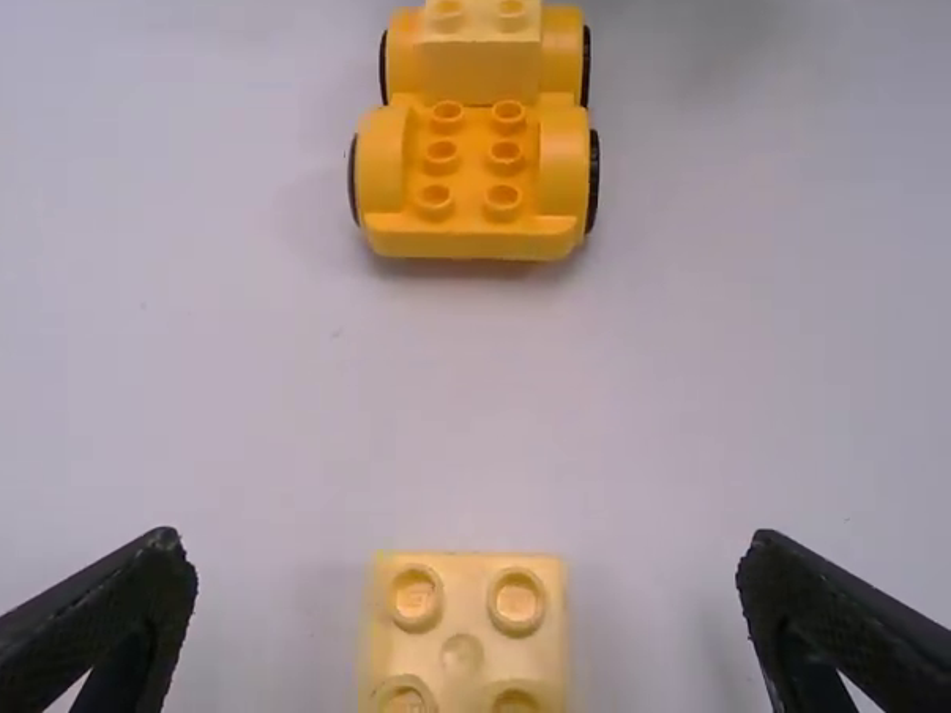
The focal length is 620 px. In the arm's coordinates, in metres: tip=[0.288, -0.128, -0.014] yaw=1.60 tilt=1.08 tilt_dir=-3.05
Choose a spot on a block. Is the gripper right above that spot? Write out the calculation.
Block: at (470, 650)
Going straight down, the gripper lands at: (468, 576)
Gap right in the picture ≈ 0.001 m
Gap up in the picture ≈ -0.011 m
Picture right, in the arm's axes = (cos(yaw), sin(yaw)) = (cos(1.60), sin(1.60)) = (-0.029, 1.000)
Picture up, in the arm's axes = (-sin(yaw), cos(yaw)) = (-1.000, -0.029)
Move = gap right * picture right + gap up * picture up = 0.001 * (-0.029, 1.000) + (-0.011) * (-1.000, -0.029) = (0.011, 0.001) m
Goal = tip + move = (0.288, -0.128) + (0.011, 0.001) = (0.299, -0.127) m
Length of the move = sqrt(0.011^2 + 0.001^2) = 0.011 m
Lined up (within 0.02 m)? 0.011 < 0.02, so yes
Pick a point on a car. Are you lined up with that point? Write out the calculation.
Car: at (477, 224)
Going straight down, the gripper lands at: (468, 576)
Gap right in the picture ≈ 0.003 m
Gap up in the picture ≈ 0.079 m
Picture right, in the arm's axes = (cos(yaw), sin(yaw)) = (cos(1.60), sin(1.60)) = (-0.029, 1.000)
Picture up, in the arm's axes = (-sin(yaw), cos(yaw)) = (-1.000, -0.029)
Move = gap right * picture right + gap up * picture up = 0.003 * (-0.029, 1.000) + 0.079 * (-1.000, -0.029) = (-0.079, 0.001) m
Goal = tip + move = (0.288, -0.128) + (-0.079, 0.001) = (0.209, -0.127) m
Length of the move = sqrt((-0.079)^2 + 0.001^2) = 0.079 m
Lined up (within 0.02 m)? 0.079 >= 0.02, so no
